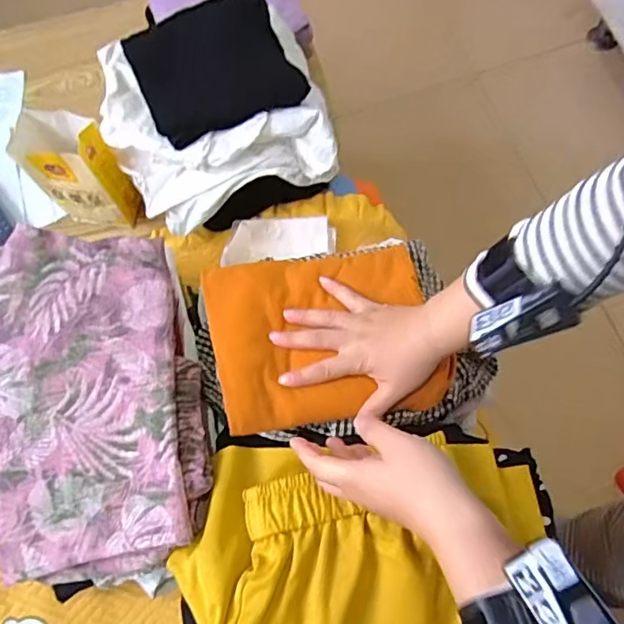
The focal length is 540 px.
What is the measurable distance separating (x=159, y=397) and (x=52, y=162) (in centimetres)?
38.5

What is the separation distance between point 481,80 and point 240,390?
1.345m

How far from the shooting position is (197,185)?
720mm

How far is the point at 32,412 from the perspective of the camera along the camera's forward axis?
0.507 metres

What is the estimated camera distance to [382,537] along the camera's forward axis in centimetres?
45.1

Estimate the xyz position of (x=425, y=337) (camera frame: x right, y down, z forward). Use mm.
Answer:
(98, 24, 477)

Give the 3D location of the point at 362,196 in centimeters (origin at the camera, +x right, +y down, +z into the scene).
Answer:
(7.4, -16.8, 84.1)

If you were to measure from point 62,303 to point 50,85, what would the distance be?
0.581m

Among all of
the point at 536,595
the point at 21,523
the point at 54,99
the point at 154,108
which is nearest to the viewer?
the point at 536,595

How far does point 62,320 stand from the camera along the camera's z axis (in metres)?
0.537

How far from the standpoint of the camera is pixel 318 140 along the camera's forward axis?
2.372 ft

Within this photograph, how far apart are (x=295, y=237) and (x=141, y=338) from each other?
312 mm

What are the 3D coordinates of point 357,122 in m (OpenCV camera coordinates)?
(0.123, -0.510, 1.580)

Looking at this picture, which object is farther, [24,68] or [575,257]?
[24,68]

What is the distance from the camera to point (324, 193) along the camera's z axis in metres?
0.811

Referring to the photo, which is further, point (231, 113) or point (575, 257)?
point (231, 113)

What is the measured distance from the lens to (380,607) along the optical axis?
0.434 m

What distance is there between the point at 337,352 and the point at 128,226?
469 mm

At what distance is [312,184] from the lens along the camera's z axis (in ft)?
2.560

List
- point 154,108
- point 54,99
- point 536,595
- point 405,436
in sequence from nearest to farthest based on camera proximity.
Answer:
1. point 536,595
2. point 405,436
3. point 154,108
4. point 54,99

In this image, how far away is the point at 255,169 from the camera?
71.7cm

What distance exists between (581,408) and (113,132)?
1137 mm

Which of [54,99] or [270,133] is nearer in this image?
[270,133]
